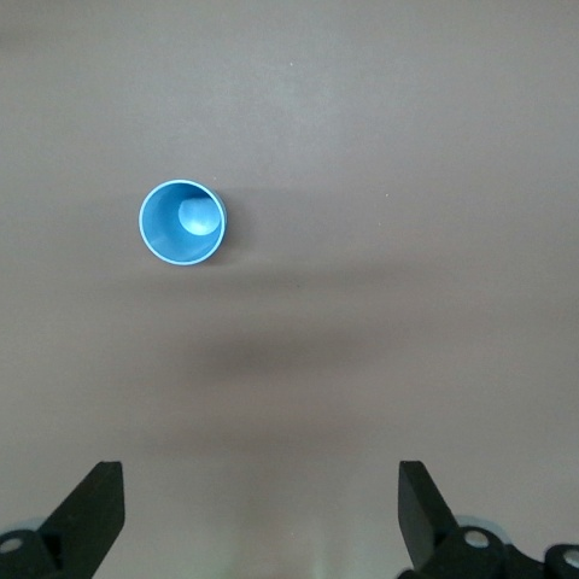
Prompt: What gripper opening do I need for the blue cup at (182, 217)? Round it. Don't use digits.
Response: Nine centimetres.

